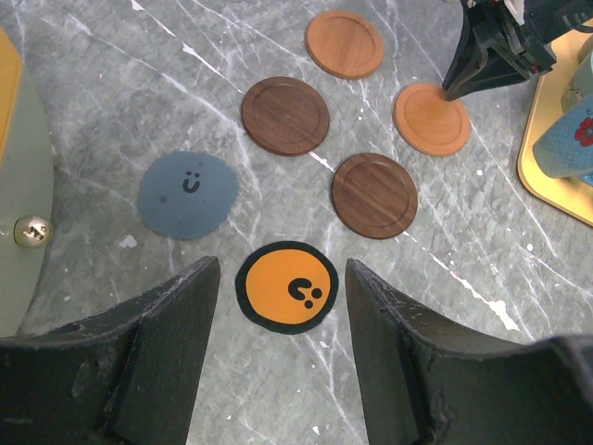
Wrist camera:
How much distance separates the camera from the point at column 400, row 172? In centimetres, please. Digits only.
37.2

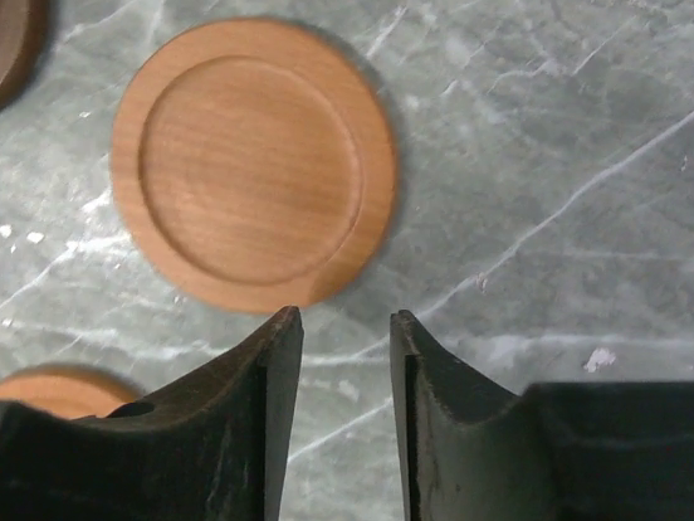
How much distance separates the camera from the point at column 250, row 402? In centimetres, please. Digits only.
8.6

